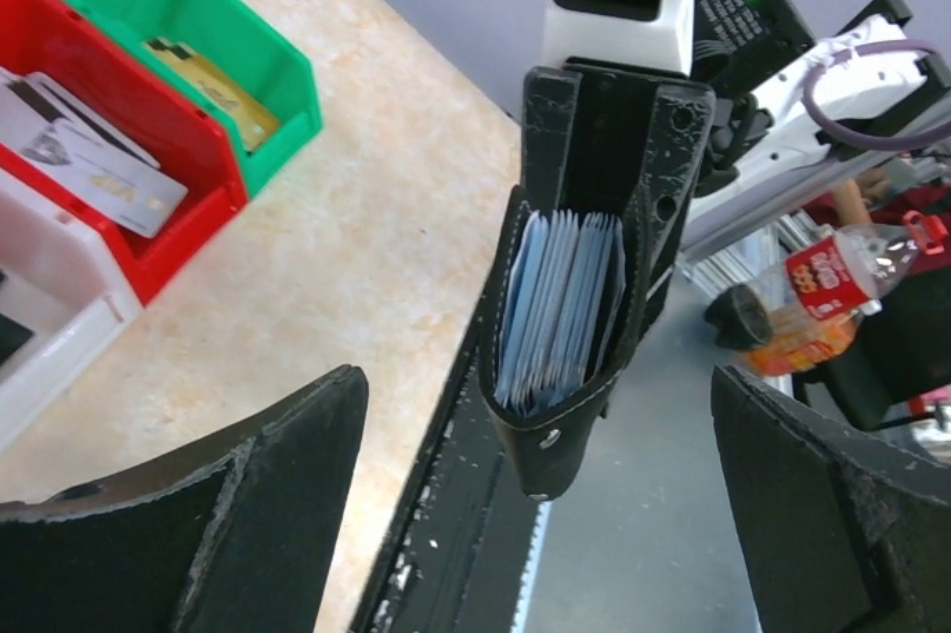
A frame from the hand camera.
[request] How far forward of the tool tip is the white bin at (64,295), along the tool axis, in centimeters? Number only.
[reply] 15.8
[request] How far are the tips of the gripper jaws from the red bin at (11,28), in centimeters? Number only.
[reply] 44.6
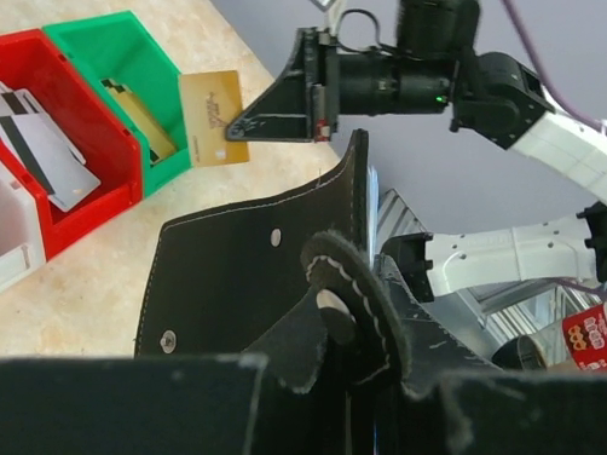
[request] How far forward of the tool tip is the gold card at (212,94), along the tool axis, in centimeters? Number only.
[reply] 29.7
